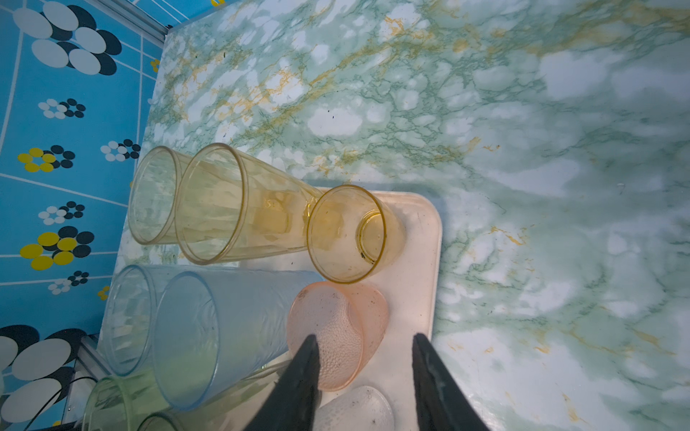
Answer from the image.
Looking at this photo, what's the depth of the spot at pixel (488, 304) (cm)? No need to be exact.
approx. 21cm
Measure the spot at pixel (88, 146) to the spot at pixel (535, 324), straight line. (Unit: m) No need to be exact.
approx. 0.89m
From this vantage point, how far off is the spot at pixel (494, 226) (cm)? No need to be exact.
approx. 22cm
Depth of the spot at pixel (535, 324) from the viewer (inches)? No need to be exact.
approx. 8in
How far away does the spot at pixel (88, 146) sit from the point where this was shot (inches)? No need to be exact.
approx. 22in
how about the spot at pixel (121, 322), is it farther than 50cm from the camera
no
